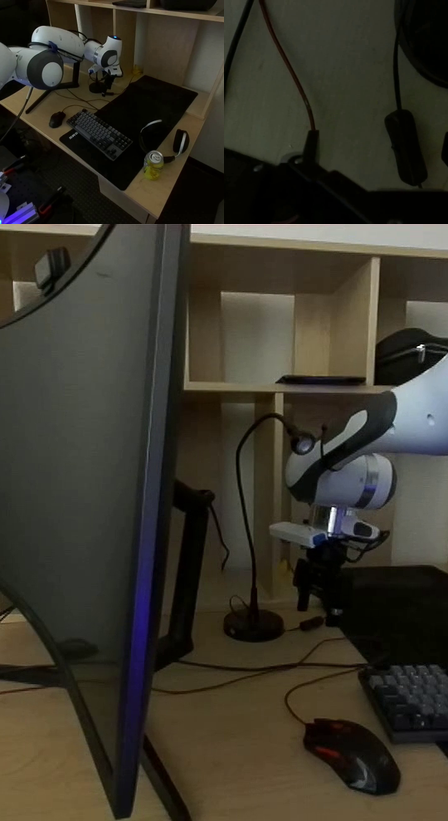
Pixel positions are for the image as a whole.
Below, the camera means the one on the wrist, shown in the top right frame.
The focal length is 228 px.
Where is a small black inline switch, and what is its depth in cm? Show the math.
Location: (405, 148)
Edge pixels: (396, 110), (416, 185)
Apparent size = sqrt((416 - 396)^2 + (185 - 110)^2) = 78 px
True size: about 5.8 cm
Distance from the camera = focal length * true size / apparent size = 228 * 5.8 / 78 = 17.0 cm
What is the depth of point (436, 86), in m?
0.179
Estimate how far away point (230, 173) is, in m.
0.194
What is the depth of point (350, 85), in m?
0.180
